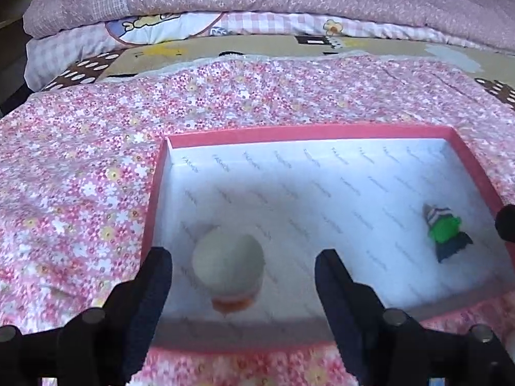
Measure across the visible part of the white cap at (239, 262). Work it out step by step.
Real size ≈ 3.9 cm
Edge pixels: (202, 285), (262, 249)
Size in the image = √((262 - 202)² + (285 - 249)²) = 70 px
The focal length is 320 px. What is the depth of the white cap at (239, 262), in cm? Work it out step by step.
Distance = focal length · real size / size in the image = 320 · 3.9 / 70 = 17.8 cm
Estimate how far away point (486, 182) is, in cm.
21.8
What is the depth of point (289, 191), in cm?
25.3
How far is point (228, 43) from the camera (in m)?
0.632
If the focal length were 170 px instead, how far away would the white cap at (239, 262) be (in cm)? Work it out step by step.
Distance = focal length · real size / size in the image = 170 · 3.9 / 70 = 9.5 cm
